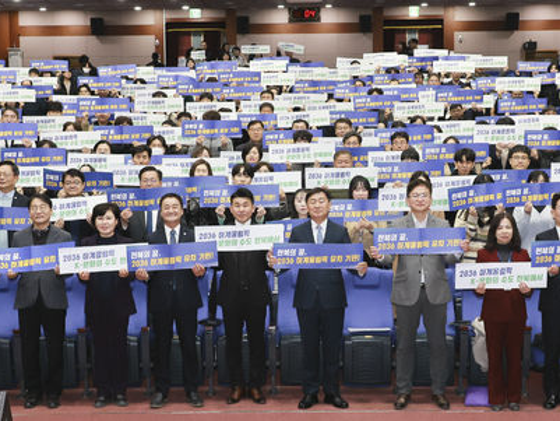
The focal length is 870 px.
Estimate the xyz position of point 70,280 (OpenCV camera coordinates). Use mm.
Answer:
(-1692, 564, 7086)

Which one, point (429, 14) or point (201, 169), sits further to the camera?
point (429, 14)

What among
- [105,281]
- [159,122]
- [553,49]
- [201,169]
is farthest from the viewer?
[553,49]

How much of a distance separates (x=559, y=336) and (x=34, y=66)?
621 inches

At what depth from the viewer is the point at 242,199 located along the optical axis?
6664 mm

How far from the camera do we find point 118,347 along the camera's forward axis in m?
6.78

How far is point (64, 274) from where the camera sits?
689cm

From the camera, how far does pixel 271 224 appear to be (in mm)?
6548

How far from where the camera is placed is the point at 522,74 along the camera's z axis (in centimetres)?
1739

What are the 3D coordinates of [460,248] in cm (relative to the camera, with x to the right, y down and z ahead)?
(134, 28, 641)

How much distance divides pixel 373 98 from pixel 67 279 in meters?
7.35

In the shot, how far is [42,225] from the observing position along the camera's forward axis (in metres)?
6.79

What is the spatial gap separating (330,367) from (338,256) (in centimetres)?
91

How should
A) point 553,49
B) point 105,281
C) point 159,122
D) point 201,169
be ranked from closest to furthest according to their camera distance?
point 105,281, point 201,169, point 159,122, point 553,49

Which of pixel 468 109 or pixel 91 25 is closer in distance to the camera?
pixel 468 109

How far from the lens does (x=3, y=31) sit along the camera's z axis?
1155 inches

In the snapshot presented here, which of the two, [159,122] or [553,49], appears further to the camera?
[553,49]

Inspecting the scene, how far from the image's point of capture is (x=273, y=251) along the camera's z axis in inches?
256

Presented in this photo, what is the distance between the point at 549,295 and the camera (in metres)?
6.47

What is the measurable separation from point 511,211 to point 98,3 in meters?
21.2

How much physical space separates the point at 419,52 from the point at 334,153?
12.2 meters

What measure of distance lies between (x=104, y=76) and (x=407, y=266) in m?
11.6

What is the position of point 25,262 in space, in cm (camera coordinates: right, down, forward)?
(-186, 38, 644)
